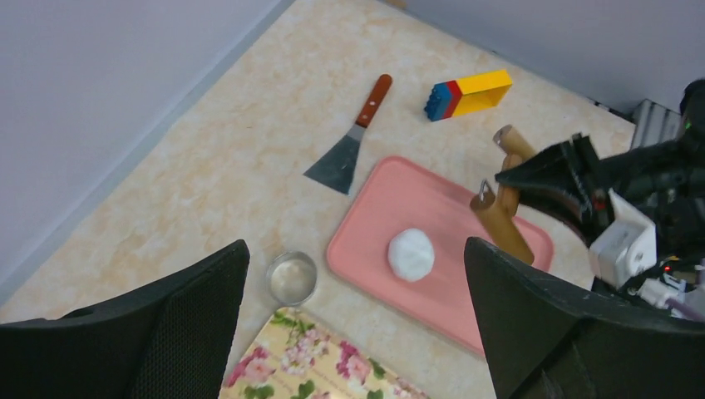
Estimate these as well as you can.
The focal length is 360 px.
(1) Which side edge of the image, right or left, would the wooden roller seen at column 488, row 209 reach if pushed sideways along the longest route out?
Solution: Left
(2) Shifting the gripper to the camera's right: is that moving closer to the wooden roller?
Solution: Yes
